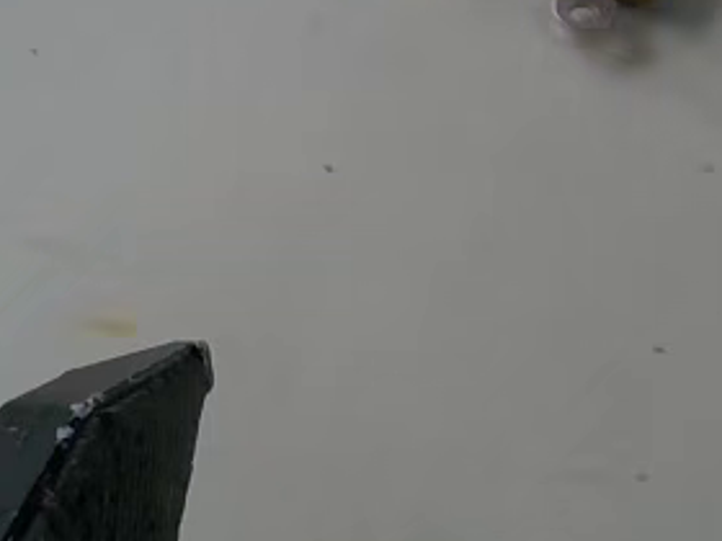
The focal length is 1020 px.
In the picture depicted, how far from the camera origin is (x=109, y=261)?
0.168 metres

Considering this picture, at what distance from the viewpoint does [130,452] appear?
0.083 m

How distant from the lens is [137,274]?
167mm

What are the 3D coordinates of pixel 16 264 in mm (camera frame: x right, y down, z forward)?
(-54, -1, 167)

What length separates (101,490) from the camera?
0.077 metres

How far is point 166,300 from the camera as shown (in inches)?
6.44

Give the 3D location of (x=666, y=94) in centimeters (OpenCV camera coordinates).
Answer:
(6.0, -3.5, 19.6)

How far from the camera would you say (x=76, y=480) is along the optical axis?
2.85 inches

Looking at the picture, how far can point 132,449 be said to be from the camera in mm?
84

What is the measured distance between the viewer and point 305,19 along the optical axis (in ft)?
0.653

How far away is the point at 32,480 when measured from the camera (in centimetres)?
7.0

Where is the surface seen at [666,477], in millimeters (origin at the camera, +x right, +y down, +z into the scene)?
(47, 32, 151)
